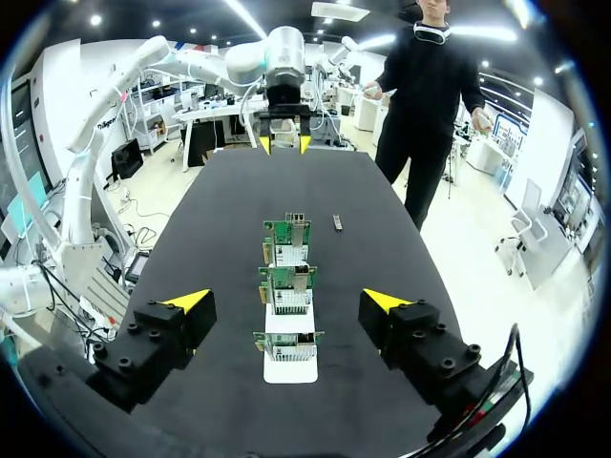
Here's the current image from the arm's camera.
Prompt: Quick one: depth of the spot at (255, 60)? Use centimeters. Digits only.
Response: 36.6

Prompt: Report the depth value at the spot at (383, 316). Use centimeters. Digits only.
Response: 8.0

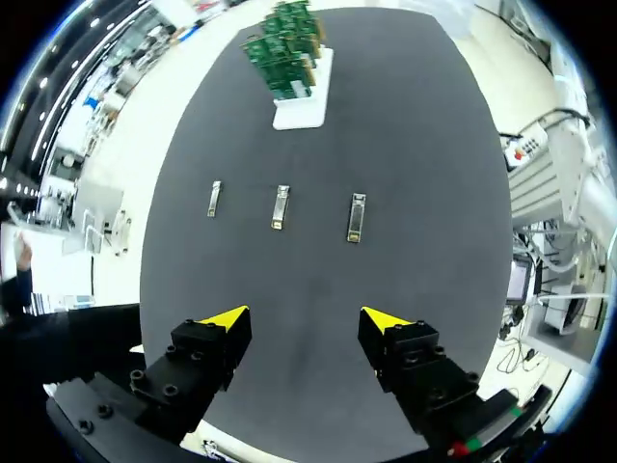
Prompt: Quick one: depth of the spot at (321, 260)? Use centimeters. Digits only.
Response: 24.3

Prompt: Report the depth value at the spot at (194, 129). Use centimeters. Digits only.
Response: 35.6

